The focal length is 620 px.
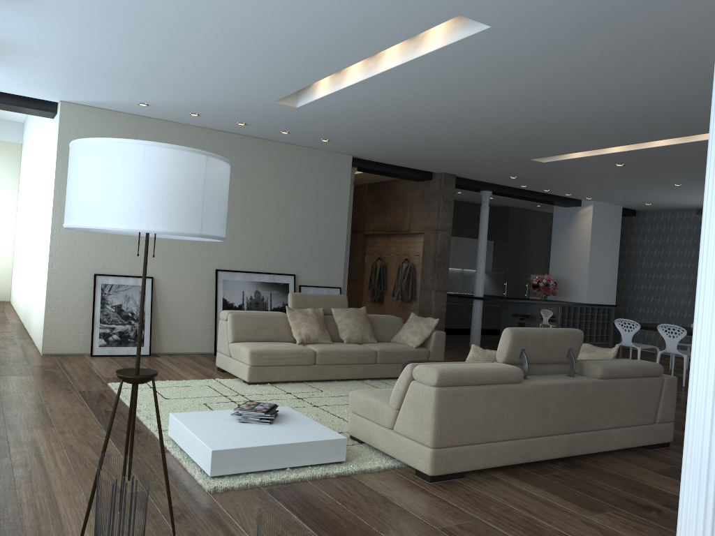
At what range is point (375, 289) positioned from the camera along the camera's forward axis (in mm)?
11800

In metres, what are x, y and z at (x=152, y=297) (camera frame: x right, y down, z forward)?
(-2.60, 0.38, 7.85)

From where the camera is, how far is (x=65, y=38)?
509 cm

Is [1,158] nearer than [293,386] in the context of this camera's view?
No

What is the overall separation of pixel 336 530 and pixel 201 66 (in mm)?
4238

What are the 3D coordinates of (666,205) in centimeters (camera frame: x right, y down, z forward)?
(613, -124, 1229)

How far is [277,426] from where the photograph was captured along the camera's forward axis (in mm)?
4134

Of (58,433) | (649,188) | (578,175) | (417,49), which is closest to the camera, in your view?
(58,433)

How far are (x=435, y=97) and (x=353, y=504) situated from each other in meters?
4.03

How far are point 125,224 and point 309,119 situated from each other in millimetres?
5089

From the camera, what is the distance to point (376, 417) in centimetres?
430

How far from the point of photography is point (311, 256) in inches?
358

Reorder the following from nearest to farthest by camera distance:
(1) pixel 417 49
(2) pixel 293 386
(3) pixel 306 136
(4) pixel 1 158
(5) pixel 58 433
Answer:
(5) pixel 58 433 < (1) pixel 417 49 < (2) pixel 293 386 < (3) pixel 306 136 < (4) pixel 1 158

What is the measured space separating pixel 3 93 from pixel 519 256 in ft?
35.7

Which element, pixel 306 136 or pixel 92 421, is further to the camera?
pixel 306 136

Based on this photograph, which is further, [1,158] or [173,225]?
[1,158]

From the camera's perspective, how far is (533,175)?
998 centimetres

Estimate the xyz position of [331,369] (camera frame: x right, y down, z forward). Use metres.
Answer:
(-0.29, 1.11, 6.78)

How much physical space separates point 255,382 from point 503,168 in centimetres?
535

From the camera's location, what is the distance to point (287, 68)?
5467mm

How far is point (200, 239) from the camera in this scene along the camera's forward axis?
313 centimetres

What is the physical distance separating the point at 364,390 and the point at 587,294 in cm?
903

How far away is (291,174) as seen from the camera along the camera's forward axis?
29.1 ft
